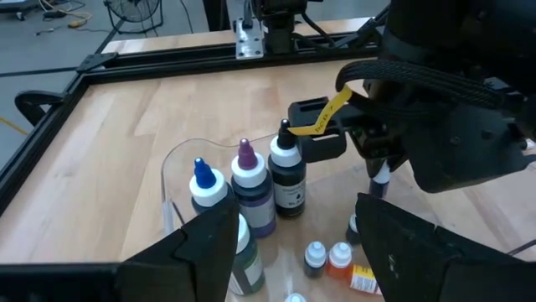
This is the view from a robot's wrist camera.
To slide the small blue-tipped bottle near (x=211, y=190) toward the white cap near (x=315, y=252), which way do I push it, left or right, from the camera's view?
1: right
2: left
=> 1: right
A hand sweeping in sideways from the left side of the frame would come level with which one first, the white cap near (x=315, y=252) or the small blue-tipped bottle near (x=211, y=190)?
1: the white cap
2: the small blue-tipped bottle
=> 2: the small blue-tipped bottle
Seen by the camera, which item is not farther left, the small dark-purple food coloring bottle near (x=252, y=185) or the tiny orange bottle near (x=339, y=259)?
1: the tiny orange bottle
2: the small dark-purple food coloring bottle
=> 1: the tiny orange bottle
